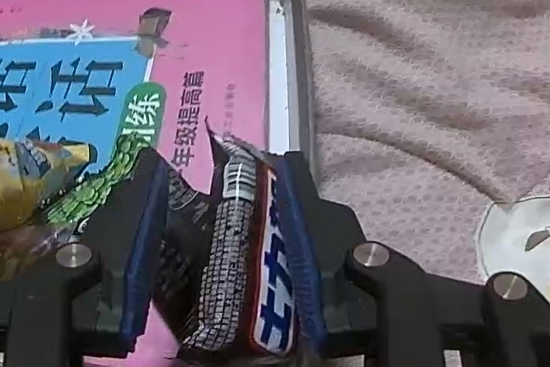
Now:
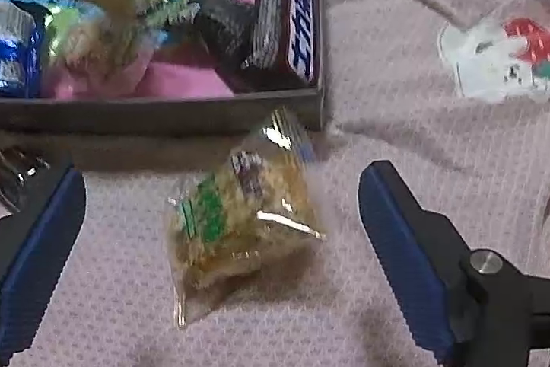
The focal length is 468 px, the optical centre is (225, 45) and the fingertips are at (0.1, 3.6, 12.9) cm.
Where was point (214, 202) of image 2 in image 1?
out of view
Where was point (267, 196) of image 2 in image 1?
out of view
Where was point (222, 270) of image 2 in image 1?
out of view
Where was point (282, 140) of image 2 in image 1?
out of view
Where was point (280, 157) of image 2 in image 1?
out of view
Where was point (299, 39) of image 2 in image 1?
[273, 292]
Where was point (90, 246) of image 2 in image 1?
out of view
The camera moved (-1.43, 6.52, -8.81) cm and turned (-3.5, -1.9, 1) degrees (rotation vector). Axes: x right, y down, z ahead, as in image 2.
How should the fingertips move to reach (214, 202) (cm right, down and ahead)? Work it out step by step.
In image 1: out of view, so can't triangulate
Depth ≈ 16.0 cm
Right of the camera ≈ -0.4 cm
Down from the camera ≈ 5.6 cm
From the fingertips = (right, down, depth) - fingertips = (-0.4, 5.6, 16.0) - (0.1, 3.6, 12.9) = (-0.5, 2.0, 3.1) cm
Is that point where the fingertips would close? no
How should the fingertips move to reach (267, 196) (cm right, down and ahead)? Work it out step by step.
In image 1: out of view, so can't triangulate
Depth ≈ 15.1 cm
Right of the camera ≈ 1.4 cm
Down from the camera ≈ 5.1 cm
From the fingertips = (right, down, depth) - fingertips = (1.4, 5.1, 15.1) - (0.1, 3.6, 12.9) = (1.3, 1.5, 2.2) cm
Is that point where the fingertips would close? no
